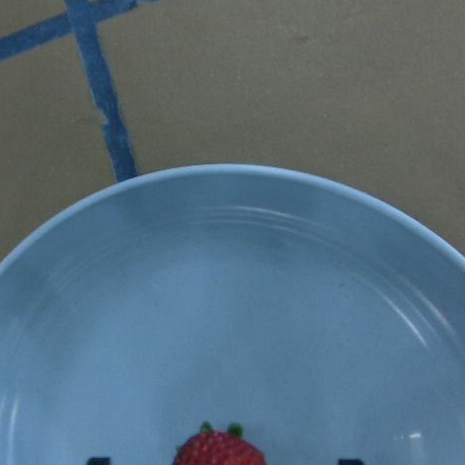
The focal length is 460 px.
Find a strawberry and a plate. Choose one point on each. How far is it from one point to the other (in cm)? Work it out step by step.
Strawberry: at (210, 447), depth ≈ 15.1 cm
Plate: at (270, 299), depth ≈ 16.0 cm
Difference across the image ≈ 5.2 cm
Depth difference = 16.0 - 15.1 = 0.9 cm
Total distance = sqrt(difference across the image^2 + depth difference^2) = sqrt(5.2^2 + 0.9^2) = 5.3 cm
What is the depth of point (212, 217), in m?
0.160
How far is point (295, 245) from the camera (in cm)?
15.8
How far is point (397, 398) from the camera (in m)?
0.151
